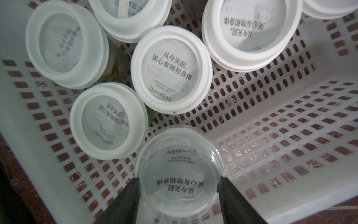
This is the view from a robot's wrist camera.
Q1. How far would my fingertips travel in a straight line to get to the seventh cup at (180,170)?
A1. It's 1.4 cm.

